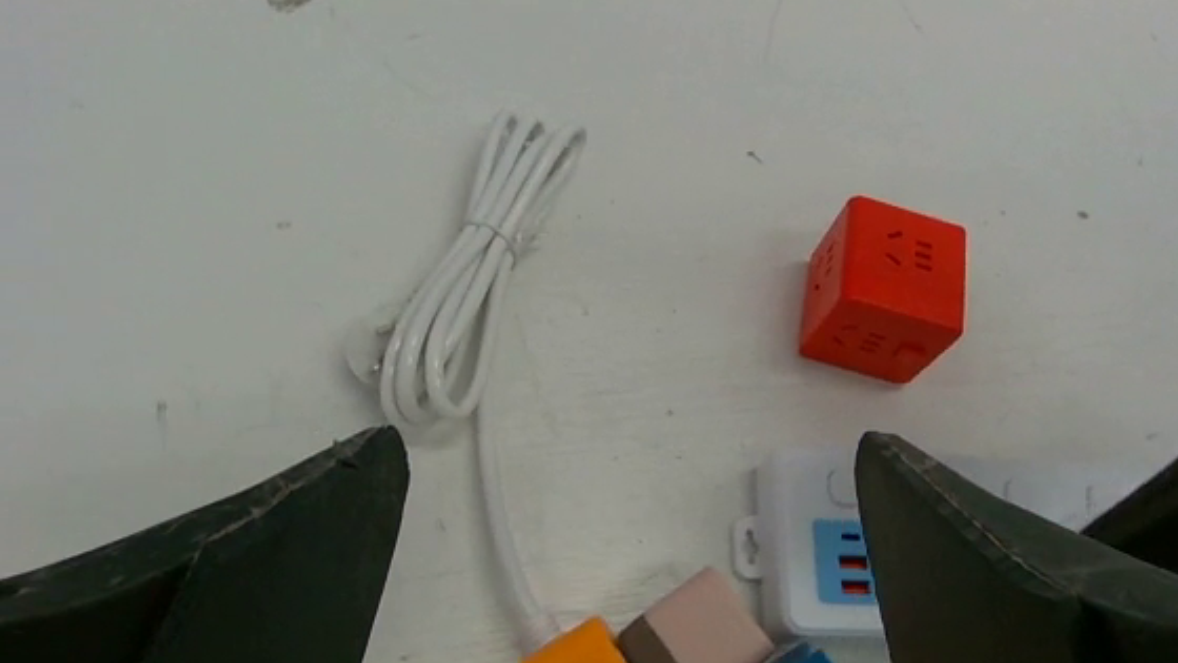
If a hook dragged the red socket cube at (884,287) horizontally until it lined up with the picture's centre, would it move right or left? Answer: Left
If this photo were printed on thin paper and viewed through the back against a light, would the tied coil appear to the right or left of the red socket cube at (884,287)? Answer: Right
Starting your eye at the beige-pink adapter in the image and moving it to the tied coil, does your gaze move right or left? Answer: Left
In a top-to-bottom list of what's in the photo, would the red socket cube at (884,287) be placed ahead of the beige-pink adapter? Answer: Yes
